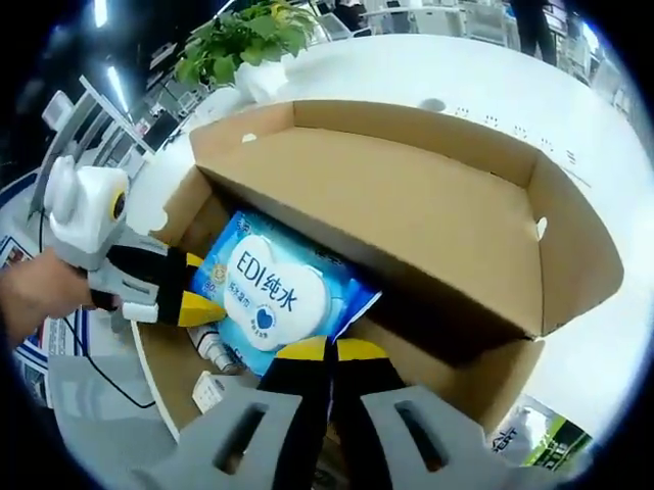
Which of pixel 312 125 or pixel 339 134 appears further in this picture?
pixel 312 125

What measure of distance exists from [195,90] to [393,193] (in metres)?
7.26

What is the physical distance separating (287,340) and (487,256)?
4.82 inches

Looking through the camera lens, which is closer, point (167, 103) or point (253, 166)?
point (253, 166)

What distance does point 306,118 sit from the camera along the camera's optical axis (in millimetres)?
255

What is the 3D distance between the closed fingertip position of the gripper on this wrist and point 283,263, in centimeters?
6.2

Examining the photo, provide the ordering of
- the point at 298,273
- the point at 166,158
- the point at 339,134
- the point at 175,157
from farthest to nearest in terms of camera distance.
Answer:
1. the point at 166,158
2. the point at 175,157
3. the point at 339,134
4. the point at 298,273

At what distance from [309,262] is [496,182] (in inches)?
6.27

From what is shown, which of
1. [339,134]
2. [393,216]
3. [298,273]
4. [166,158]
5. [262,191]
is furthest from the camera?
[166,158]

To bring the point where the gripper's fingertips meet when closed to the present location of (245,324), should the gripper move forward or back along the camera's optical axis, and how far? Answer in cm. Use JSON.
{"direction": "forward", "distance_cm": 2.0}

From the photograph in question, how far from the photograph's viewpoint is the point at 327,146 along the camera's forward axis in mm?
184

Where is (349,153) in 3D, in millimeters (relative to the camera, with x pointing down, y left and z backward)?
(-71, -18, -164)

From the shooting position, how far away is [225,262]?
0.592ft

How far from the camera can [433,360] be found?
116 mm

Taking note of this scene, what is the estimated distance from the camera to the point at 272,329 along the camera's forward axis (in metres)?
0.14

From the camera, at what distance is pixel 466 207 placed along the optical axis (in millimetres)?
97

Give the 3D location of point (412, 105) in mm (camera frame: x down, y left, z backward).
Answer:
(-193, -119, -244)

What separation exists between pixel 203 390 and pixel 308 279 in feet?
0.36

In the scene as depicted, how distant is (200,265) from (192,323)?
0.07m

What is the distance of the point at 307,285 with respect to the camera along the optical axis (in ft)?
0.45

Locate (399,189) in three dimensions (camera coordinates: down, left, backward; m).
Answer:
(-0.029, -0.039, -0.112)

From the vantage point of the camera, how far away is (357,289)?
0.384 feet

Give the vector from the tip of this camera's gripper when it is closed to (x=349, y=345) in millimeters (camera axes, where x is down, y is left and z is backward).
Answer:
(-5, 1, 32)

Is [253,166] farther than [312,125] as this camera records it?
No

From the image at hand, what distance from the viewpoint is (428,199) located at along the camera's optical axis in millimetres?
103

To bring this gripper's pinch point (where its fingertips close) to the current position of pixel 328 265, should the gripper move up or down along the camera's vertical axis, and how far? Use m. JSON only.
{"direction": "up", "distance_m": 0.040}

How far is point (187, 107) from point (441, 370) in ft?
23.72
